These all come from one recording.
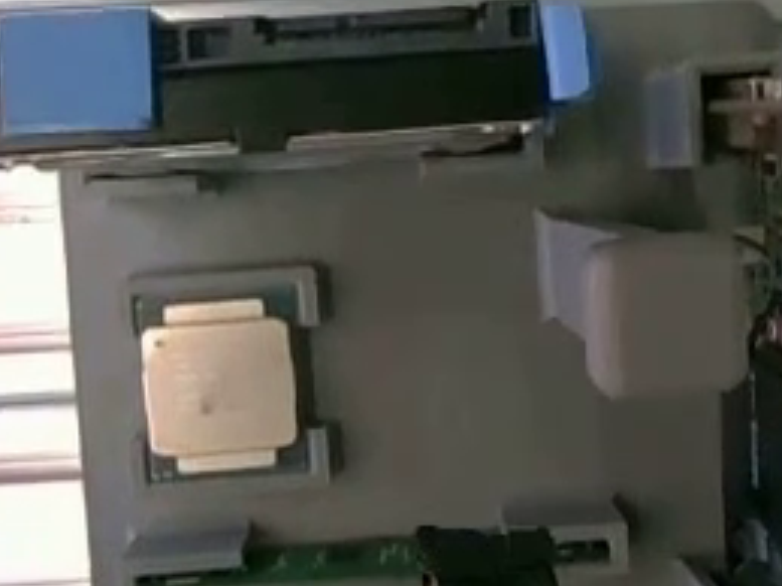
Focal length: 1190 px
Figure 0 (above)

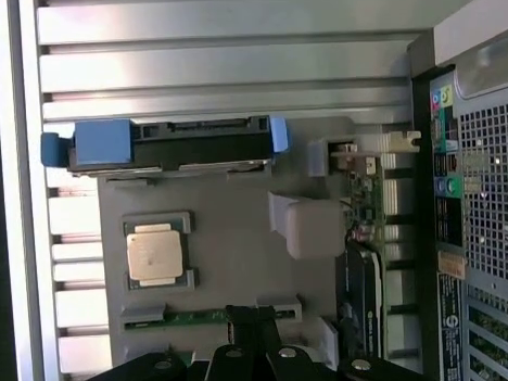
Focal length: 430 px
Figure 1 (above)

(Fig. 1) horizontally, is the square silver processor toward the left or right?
left
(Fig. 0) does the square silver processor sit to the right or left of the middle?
left
